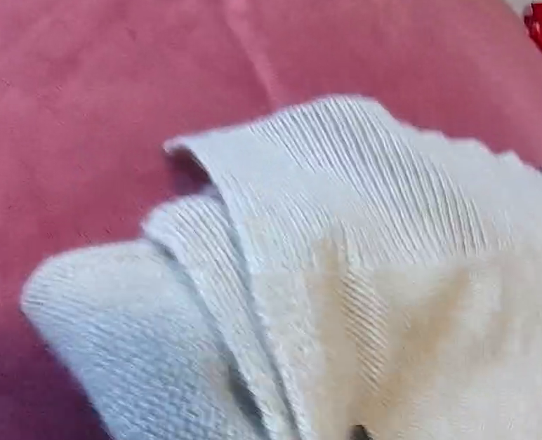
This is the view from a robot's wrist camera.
Estimate depth: point (202, 230). [millimetres] No need to be exact. Tell me briefly.
It's 105 mm away.

Which is the more distant of point (123, 154) and point (268, 102)? Tell me briefly.
It would be point (268, 102).

Does point (375, 335) or point (451, 248) sit farther from the camera? Tell me briefly.
Point (451, 248) lies farther out.

Find which of point (218, 227) and point (177, 337) lies farther from the camera. Tell me briefly.
Point (218, 227) lies farther out.

Kindly provide the distance between point (268, 102) and point (218, 227). [millimetres] No need to be exact. Tell me briefly.
It comes to 116 mm.

